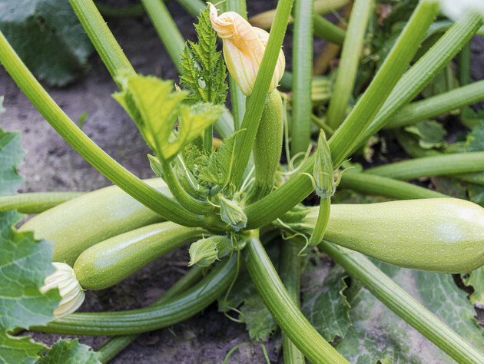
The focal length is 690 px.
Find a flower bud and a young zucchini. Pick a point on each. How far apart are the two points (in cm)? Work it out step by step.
Flower bud: at (64, 289), depth ≈ 59.4 cm
Young zucchini: at (91, 220), depth ≈ 68.5 cm
Offset in the image plane ≈ 5.5 cm
Depth offset = 68.5 − 59.4 = 9.1 cm
Distance = √(offset in the image plane² + depth offset²) = √(5.5² + 9.1²) = 10.6 cm
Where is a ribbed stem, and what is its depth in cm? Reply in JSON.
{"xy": [150, 312], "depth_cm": 70.9}
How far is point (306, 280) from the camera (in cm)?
78.4
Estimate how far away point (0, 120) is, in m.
0.934
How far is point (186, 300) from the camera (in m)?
0.719
